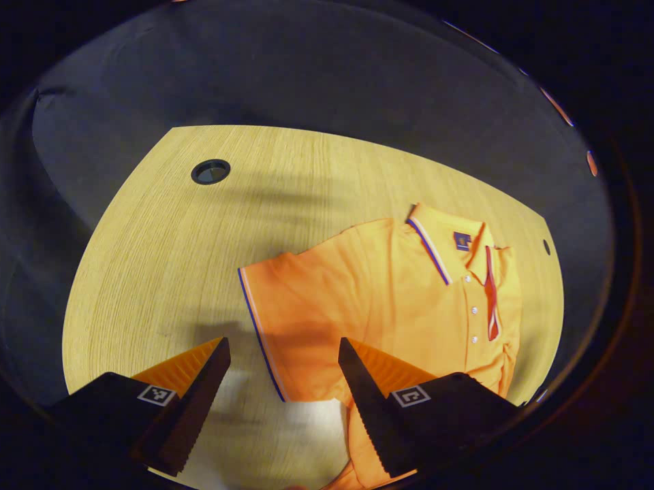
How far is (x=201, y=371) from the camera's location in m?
0.083

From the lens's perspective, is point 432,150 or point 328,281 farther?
point 432,150

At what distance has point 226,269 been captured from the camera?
0.209 meters

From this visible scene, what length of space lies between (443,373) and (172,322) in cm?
32.7

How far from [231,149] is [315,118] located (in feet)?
0.548

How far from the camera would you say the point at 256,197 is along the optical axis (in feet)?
0.850

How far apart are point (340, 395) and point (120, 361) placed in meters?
0.243

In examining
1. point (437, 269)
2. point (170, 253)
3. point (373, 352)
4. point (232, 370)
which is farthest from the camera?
point (437, 269)

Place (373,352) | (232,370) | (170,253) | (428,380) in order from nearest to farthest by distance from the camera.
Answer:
(428,380), (373,352), (232,370), (170,253)

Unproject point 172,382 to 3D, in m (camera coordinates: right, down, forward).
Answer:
(-0.069, 0.077, 0.064)

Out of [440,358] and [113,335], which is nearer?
[113,335]

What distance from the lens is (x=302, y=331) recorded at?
18.9 centimetres

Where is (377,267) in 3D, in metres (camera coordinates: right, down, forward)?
(0.058, 0.028, 0.245)

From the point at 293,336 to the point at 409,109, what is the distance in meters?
0.430

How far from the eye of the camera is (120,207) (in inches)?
8.01

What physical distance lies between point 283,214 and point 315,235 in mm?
48

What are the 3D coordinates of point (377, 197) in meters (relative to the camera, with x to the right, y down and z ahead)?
(0.075, -0.078, 0.303)

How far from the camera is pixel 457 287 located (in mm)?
264

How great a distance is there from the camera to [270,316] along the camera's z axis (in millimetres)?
190

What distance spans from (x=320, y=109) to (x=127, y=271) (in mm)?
412

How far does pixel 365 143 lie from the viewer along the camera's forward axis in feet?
1.205

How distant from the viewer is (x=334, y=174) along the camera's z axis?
0.306 metres

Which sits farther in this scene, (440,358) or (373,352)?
(440,358)
